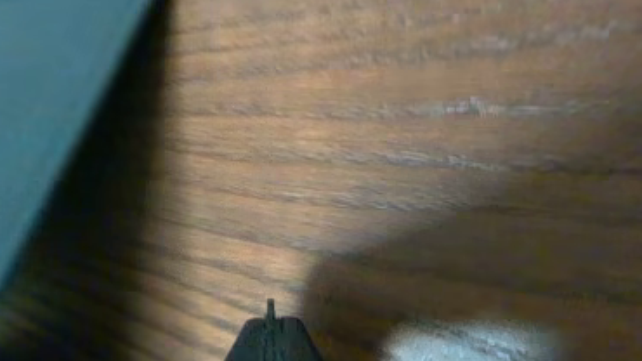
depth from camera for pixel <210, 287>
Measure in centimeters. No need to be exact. 12 cm.
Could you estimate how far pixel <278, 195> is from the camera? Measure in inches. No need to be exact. 4 in.
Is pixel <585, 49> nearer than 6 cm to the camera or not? No.
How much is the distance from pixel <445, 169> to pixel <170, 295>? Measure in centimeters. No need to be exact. 7 cm.
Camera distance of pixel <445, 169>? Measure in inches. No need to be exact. 3 in.
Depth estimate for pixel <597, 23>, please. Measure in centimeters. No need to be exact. 7 cm.
